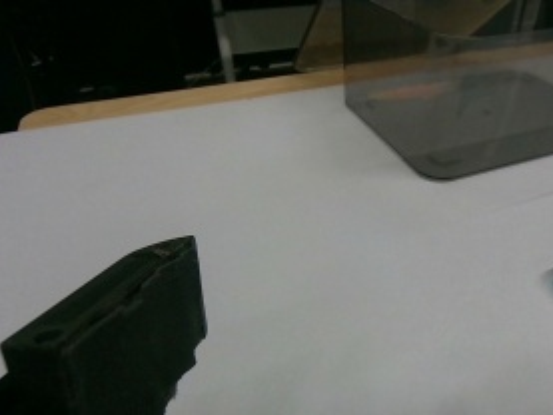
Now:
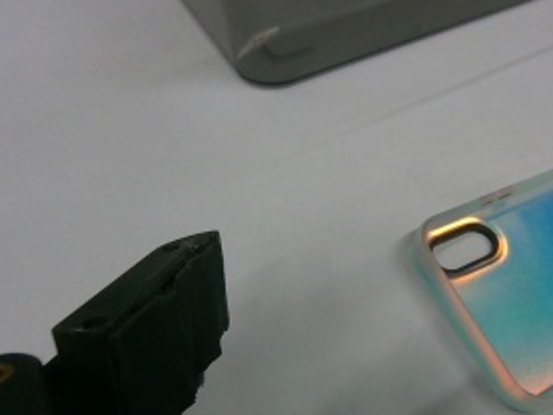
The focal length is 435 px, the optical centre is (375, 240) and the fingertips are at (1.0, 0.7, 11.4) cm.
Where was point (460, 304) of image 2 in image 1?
out of view
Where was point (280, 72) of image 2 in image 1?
[443, 171]
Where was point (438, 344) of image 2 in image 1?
out of view
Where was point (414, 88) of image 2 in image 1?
[536, 187]
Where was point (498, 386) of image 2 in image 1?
out of view
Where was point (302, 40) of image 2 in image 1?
[455, 154]
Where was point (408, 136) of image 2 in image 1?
[537, 214]
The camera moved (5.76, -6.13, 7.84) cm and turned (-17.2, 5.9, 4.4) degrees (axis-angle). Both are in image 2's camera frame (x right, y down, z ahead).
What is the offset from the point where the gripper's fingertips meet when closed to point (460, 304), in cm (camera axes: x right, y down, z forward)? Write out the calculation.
In image 1: out of view, so can't triangulate
Estimated depth ≈ 15.3 cm
Right of the camera = (x − centre x) × depth / focal length = (460 − 375) × 15.3 / 435 = 3.0 cm
Down from the camera = (y − centre y) × depth / focal length = (304 − 240) × 15.3 / 435 = 2.3 cm
From the fingertips = (right, down, depth) − fingertips = (3.0, 2.3, 15.3) − (1.0, 0.7, 11.4) = (2.0, 1.6, 3.9) cm
Between the fingers? no
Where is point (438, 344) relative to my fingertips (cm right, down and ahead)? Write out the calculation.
In image 1: out of view, so can't triangulate
Estimated depth ≈ 14.6 cm
Right of the camera = (x − centre x) × depth / focal length = (438 − 375) × 14.6 / 435 = 2.1 cm
Down from the camera = (y − centre y) × depth / focal length = (344 − 240) × 14.6 / 435 = 3.5 cm
From the fingertips = (right, down, depth) − fingertips = (2.1, 3.5, 14.6) − (1.0, 0.7, 11.4) = (1.1, 2.8, 3.2) cm
Between the fingers? no
